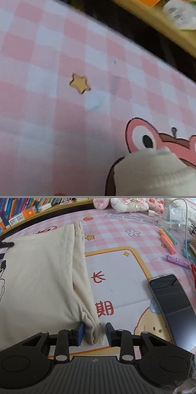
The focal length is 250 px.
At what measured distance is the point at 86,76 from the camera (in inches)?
8.88

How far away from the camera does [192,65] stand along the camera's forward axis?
1.258ft

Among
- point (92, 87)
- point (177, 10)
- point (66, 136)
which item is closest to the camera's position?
point (66, 136)

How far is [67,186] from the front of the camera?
6.10 inches

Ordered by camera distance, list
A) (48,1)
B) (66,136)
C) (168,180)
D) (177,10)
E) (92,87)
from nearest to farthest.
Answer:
(168,180) → (66,136) → (92,87) → (48,1) → (177,10)

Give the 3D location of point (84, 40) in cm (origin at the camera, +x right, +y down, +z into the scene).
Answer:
(-1.5, -5.8, 25.4)

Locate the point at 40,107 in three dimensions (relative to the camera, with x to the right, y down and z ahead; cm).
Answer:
(-4.1, 0.6, 17.8)

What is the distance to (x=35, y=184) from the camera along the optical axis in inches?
5.65

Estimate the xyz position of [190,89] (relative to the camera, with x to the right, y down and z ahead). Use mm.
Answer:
(128, -15, 341)

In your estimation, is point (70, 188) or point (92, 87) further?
point (92, 87)

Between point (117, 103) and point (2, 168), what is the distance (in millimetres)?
121

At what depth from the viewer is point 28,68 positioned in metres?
0.192

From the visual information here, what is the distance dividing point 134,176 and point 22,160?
0.070m

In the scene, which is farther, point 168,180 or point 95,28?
point 95,28

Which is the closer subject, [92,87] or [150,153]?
[150,153]

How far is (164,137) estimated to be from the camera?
0.791ft

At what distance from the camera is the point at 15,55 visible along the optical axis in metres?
0.192

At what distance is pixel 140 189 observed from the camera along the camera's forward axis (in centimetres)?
14.3

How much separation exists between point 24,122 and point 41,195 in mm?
49

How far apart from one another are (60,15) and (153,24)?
12.6 centimetres

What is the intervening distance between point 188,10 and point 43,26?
0.662 feet

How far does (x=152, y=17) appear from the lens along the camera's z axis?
310 millimetres

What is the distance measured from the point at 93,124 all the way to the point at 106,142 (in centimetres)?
1.7
